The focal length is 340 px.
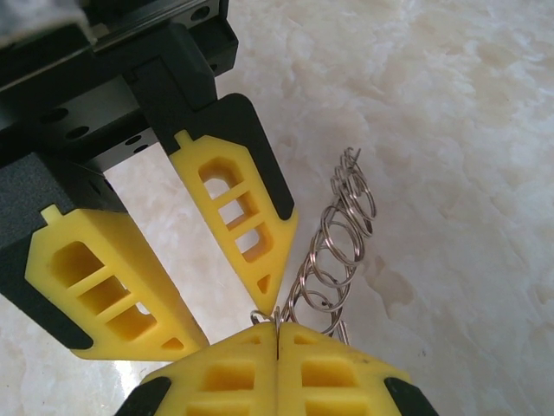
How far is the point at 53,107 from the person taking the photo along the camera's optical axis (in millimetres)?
80

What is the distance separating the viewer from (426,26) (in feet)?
1.22

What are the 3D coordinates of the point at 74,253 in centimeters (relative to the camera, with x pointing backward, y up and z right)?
(-9.2, -1.1, -5.6)

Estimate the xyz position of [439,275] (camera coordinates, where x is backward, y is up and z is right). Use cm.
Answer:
(-25.2, -4.7, 12.1)

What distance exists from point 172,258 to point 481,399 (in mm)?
232

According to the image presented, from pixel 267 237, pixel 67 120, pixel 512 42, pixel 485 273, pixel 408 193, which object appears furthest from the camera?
pixel 512 42

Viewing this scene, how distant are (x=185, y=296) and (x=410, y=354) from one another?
162 millimetres

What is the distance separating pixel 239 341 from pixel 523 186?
0.985 ft

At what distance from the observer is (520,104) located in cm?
32.1

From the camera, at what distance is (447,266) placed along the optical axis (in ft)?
0.83

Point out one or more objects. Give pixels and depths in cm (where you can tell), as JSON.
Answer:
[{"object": "keyring", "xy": [338, 247]}, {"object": "table", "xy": [460, 121], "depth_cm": 31.4}]

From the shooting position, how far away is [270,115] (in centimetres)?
32.2

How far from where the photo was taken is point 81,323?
9.1cm

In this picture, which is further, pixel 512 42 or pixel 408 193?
pixel 512 42

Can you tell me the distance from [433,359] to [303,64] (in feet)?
0.95

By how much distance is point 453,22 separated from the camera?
37.4cm

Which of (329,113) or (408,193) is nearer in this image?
(408,193)

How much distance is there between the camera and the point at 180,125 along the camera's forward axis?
3.51 inches
